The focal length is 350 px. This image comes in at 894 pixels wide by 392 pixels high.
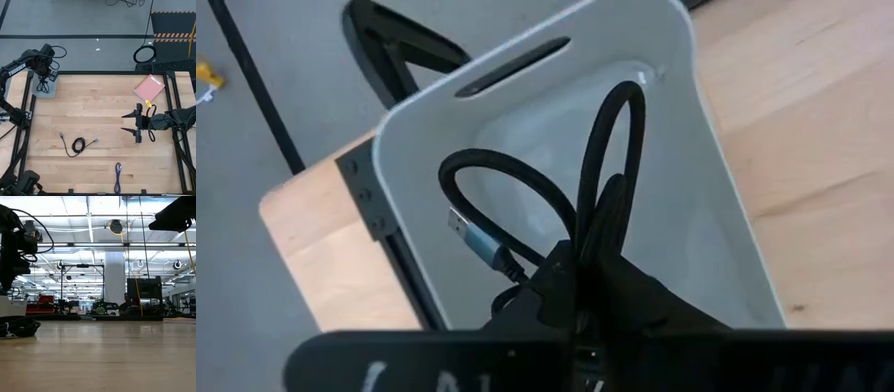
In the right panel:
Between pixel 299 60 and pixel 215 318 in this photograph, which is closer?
pixel 299 60

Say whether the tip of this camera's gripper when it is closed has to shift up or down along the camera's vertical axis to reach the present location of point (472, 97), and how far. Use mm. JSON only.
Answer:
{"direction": "up", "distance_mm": 70}

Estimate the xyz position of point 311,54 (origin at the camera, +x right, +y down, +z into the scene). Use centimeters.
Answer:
(-79.5, -48.8, 118.0)

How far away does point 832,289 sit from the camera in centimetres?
19.6

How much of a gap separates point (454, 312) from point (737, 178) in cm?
17.3

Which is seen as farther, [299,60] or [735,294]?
[299,60]

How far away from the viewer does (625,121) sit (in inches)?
8.34

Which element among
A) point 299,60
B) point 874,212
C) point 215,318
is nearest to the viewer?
point 874,212

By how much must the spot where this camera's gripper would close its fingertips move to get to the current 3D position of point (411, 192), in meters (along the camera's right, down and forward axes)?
(-0.081, -0.023, 0.074)

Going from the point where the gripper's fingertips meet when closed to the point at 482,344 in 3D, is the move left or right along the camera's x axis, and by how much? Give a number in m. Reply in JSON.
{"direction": "left", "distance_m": 0.016}

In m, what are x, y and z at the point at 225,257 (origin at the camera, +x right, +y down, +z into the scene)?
(-1.347, 0.243, 1.459)

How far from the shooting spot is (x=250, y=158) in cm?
133.0

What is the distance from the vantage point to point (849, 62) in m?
0.17

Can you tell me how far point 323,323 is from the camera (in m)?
0.30

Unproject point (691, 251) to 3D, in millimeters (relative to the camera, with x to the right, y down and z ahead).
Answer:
(86, 31, 210)

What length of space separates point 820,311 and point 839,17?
15.6cm

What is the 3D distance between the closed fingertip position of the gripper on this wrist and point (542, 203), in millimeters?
121

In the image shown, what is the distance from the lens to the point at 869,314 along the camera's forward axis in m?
0.19

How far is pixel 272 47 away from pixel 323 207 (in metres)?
1.34

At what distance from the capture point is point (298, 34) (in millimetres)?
1181

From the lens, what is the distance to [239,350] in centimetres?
153.1

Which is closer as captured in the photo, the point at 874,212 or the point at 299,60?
the point at 874,212

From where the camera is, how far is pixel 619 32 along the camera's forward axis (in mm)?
161

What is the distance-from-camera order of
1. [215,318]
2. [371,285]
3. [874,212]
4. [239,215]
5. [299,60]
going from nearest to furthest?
[874,212]
[371,285]
[299,60]
[239,215]
[215,318]

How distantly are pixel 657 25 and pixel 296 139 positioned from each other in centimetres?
147.3

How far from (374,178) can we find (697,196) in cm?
20.4

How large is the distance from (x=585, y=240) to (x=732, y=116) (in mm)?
143
